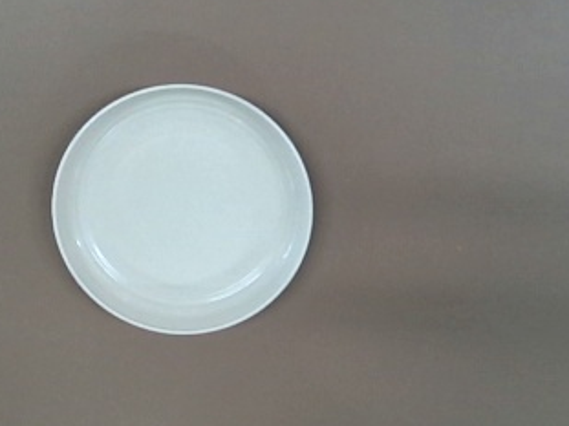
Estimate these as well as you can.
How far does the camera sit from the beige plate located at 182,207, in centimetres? 55.5cm.
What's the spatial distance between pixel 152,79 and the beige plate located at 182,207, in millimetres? 102mm.
